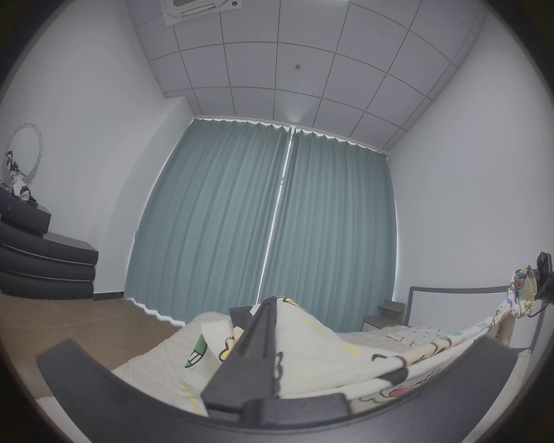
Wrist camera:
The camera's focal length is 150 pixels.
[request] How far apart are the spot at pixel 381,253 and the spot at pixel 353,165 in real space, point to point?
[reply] 4.1 ft.
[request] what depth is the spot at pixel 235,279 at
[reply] 4.7 ft.
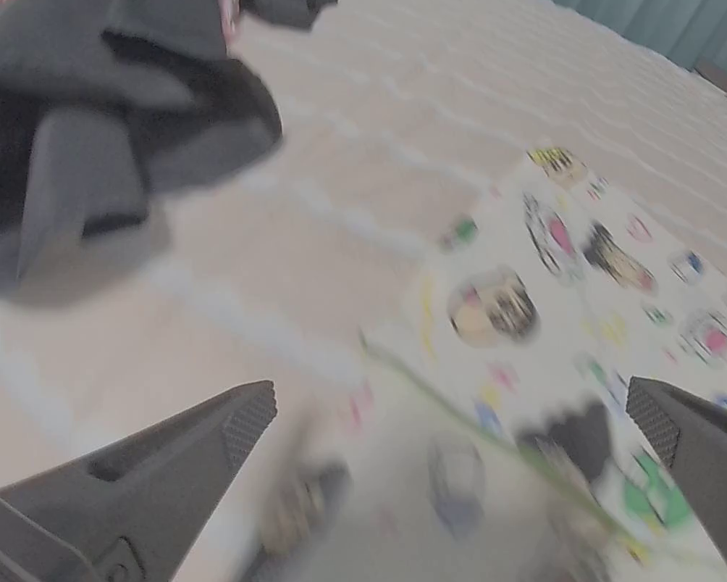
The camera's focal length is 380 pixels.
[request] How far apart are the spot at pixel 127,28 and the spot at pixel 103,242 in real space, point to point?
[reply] 0.4 ft.
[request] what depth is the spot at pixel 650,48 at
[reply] 3.0 ft.
